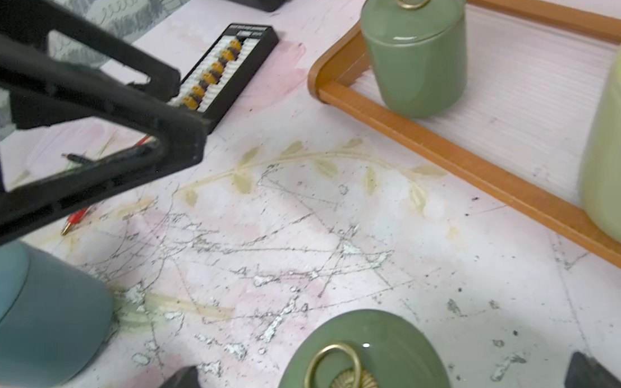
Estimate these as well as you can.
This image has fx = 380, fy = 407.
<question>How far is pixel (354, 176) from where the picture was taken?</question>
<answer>0.310 m</answer>
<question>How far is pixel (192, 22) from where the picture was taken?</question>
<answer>0.552 m</answer>
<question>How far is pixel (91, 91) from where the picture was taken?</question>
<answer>0.130 m</answer>
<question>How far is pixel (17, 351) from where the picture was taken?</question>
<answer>0.277 m</answer>
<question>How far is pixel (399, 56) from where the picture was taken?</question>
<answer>0.243 m</answer>
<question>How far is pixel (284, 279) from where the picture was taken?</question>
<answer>0.287 m</answer>
